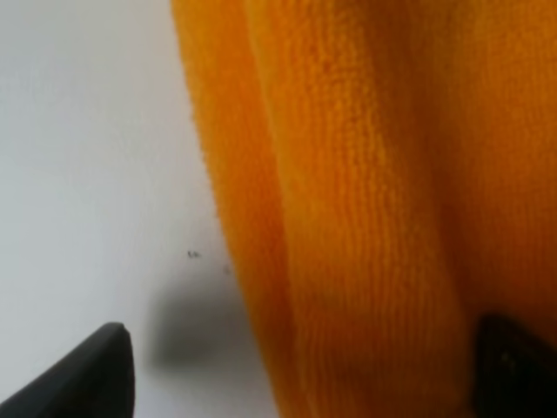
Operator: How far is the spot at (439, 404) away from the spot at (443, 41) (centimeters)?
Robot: 6.9 cm
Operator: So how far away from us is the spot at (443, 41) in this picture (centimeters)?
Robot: 10.3 cm
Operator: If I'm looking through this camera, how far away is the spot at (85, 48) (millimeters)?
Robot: 116 mm
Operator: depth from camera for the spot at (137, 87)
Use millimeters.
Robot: 116 mm
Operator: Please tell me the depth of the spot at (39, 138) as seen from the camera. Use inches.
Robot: 4.7 in
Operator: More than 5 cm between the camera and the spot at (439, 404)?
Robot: yes
